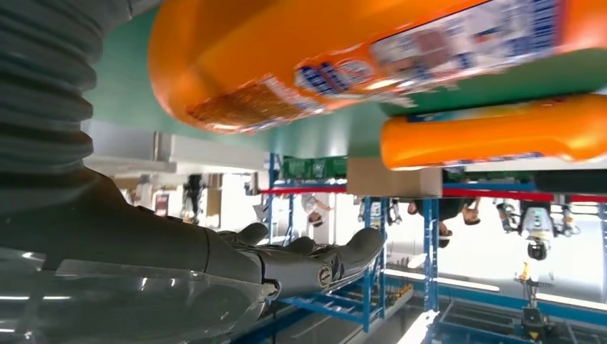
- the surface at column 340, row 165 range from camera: 3.0 metres
